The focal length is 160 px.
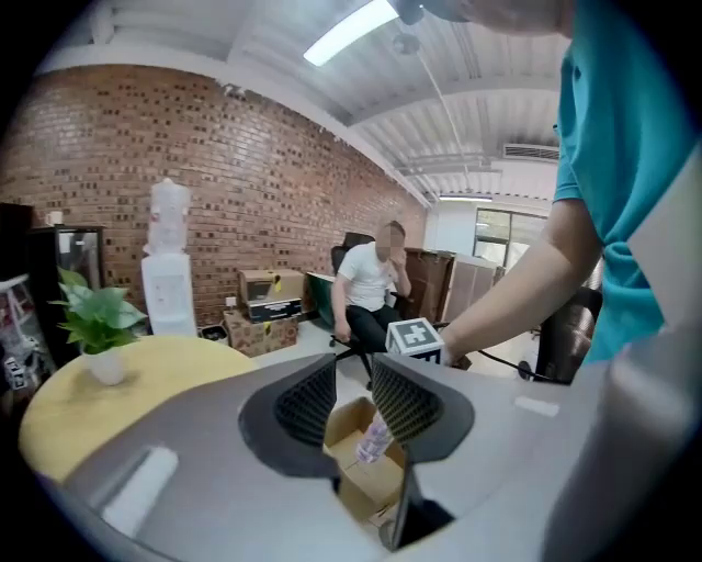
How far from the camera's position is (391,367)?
0.289 ft

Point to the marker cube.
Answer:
(416, 337)

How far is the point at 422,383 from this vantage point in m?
0.065

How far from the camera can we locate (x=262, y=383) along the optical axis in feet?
0.216

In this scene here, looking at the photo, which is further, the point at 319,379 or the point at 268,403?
the point at 319,379

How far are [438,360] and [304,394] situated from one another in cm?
21.2

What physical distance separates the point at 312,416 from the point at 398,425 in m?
0.050

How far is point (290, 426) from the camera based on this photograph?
0.062 metres

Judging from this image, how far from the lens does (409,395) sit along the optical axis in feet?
0.231

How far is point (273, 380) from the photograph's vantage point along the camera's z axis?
7.0 cm

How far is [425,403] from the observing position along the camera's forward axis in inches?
2.38

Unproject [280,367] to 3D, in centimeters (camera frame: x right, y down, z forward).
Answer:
(-4.3, 5.1, 8.5)

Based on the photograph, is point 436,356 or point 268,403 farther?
point 436,356

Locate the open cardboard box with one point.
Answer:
(357, 430)

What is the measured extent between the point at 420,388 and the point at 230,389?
8.6 centimetres

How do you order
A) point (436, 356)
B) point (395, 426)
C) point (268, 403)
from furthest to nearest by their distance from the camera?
point (436, 356), point (395, 426), point (268, 403)

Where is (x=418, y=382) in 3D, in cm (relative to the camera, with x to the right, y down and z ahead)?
(3.0, 4.8, 6.7)

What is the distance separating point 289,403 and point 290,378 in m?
0.013

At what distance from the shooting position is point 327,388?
0.308 feet
